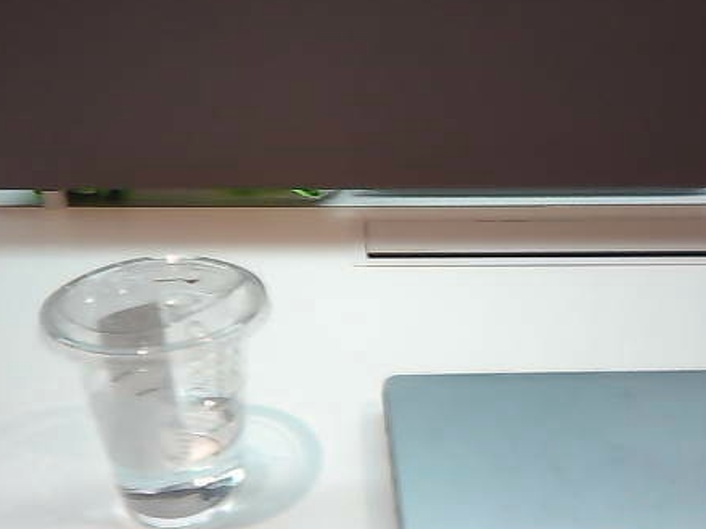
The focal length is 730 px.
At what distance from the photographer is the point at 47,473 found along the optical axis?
14.50 inches

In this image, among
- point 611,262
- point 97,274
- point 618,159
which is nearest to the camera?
point 97,274

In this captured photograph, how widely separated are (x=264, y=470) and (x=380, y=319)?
0.18 meters

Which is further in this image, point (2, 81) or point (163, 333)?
point (2, 81)

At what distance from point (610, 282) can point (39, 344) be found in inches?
16.80

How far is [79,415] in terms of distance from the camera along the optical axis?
0.41 meters

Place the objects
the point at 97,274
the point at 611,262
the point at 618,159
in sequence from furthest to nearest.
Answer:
the point at 618,159 → the point at 611,262 → the point at 97,274

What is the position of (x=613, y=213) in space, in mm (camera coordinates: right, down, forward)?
(258, -51, 727)

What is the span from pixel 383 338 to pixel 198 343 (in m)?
0.23

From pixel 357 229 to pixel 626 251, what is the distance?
0.789 feet

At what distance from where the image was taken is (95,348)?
0.28 m

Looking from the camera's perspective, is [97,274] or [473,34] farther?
[473,34]

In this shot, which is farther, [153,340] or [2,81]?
[2,81]

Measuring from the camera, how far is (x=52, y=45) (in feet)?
2.21

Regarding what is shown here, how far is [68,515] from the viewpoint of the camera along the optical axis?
0.34 meters

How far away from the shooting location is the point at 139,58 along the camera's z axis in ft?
2.22

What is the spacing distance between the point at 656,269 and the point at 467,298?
17.4cm

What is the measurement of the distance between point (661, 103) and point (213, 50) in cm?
42.0

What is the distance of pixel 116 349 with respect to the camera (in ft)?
0.94

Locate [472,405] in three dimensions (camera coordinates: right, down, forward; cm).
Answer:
(6.4, 7.6, 38.7)

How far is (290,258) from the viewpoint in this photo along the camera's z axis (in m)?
0.63

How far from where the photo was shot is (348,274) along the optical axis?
59.5 centimetres

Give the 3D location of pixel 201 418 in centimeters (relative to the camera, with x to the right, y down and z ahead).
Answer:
(-6.5, 6.6, 31.2)
